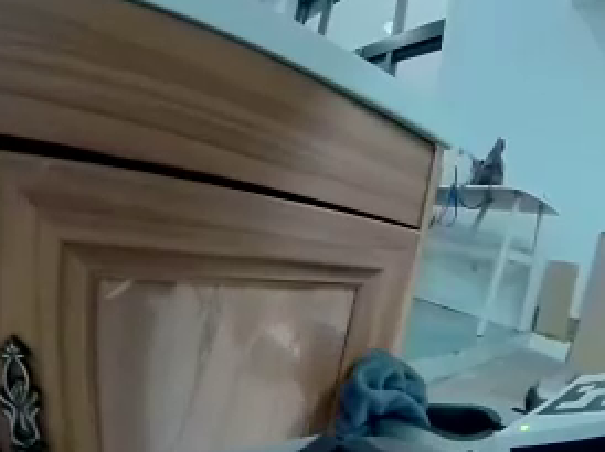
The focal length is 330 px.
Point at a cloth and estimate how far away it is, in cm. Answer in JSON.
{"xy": [383, 384], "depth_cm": 24.2}
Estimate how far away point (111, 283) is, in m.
0.142
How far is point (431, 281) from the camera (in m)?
2.419
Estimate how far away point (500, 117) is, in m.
2.274
